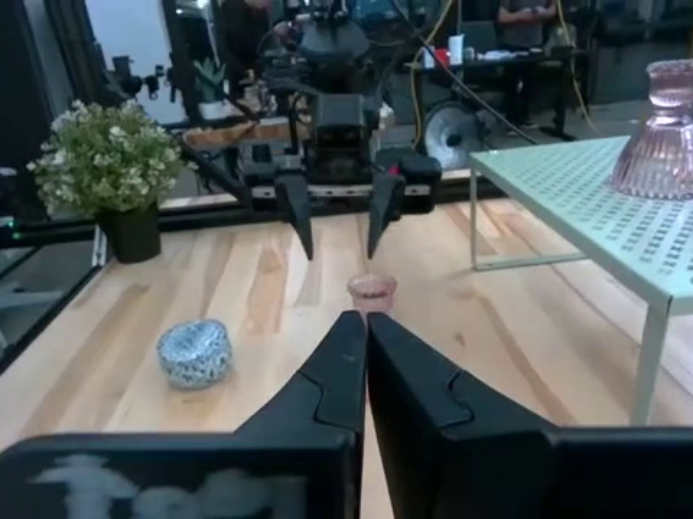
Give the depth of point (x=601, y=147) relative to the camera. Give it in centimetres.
Approx. 50.0 cm.

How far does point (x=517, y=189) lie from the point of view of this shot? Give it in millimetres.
Approx. 404 mm.

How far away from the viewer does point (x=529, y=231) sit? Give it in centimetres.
Approx. 65.3 cm.

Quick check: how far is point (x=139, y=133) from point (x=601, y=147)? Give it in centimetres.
Approx. 54.8 cm.

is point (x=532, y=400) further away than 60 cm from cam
No.

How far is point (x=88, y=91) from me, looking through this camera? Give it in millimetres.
Approx. 658 mm.

